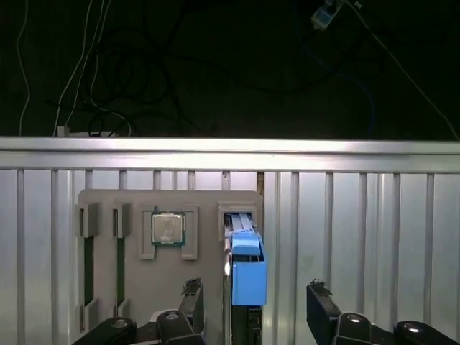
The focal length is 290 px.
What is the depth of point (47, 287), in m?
0.328
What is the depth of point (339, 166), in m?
0.328
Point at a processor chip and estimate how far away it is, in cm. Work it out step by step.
Location: (167, 229)
Endpoints: (168, 212), (168, 244)
Size in pixels = 244 − 212 = 32 px
Actual size ≈ 3.6 cm
Distance from the camera = focal length × actual size / size in pixels = 290 × 3.6 / 32 = 32.6 cm
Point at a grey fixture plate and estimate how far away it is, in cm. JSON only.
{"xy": [137, 287], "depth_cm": 32.1}
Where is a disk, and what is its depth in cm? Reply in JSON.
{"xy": [244, 276], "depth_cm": 17.0}
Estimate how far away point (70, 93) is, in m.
1.171
